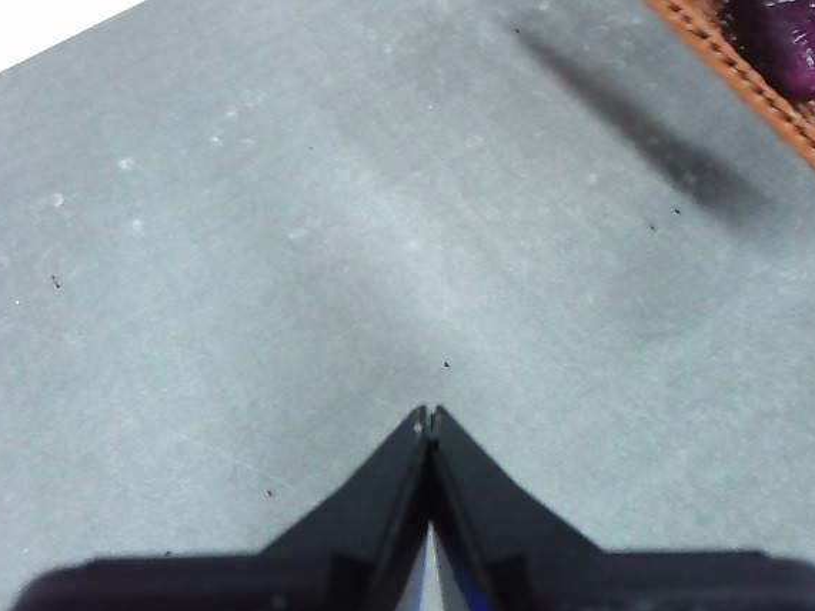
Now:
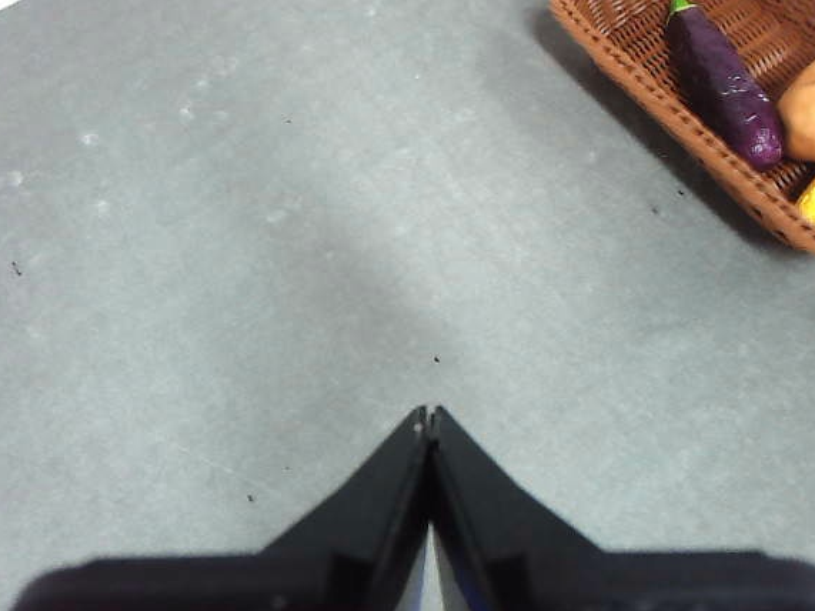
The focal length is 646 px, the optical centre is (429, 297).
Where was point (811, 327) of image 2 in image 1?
[802, 335]
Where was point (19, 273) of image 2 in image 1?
[58, 285]
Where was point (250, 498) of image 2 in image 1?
[269, 493]
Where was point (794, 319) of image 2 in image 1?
[786, 327]
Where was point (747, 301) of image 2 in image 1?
[740, 311]
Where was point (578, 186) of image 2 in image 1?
[580, 205]
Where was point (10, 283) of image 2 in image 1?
[50, 294]
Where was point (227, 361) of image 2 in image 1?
[250, 366]
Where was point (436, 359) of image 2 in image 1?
[445, 364]
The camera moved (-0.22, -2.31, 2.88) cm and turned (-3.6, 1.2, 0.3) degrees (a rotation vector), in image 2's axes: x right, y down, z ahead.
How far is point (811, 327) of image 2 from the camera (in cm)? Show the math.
In image 1: (802, 335)
Lens distortion: small
Corrected for the turn = (802, 335) rotated by (3.6, -1.2, -0.3) degrees = (784, 292)
Shift in y = 292 - 327 = -35 px
Pixels from centre = 292 - 297 = -5 px
Depth = (focal length × move down - pixels from centre × move ahead) / shift = (646 × (-2.31) - (-5) × 2.88) / (-35) = (-1492.26 - (-14.4)) / (-35) = -1477.86 / (-35) = 42.2 cm
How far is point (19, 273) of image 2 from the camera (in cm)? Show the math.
In image 1: (58, 285)
Lens distortion: small
Corrected for the turn = (58, 285) rotated by (3.6, -1.2, -0.3) degrees = (38, 246)
Shift in y = 246 - 273 = -27 px
Pixels from centre = 246 - 297 = -51 px
Depth = (focal length × move down - pixels from centre × move ahead) / shift = (646 × (-2.31) - (-51) × 2.88) / (-27) = (-1492.26 - (-146.88)) / (-27) = -1345.38 / (-27) = 49.8 cm
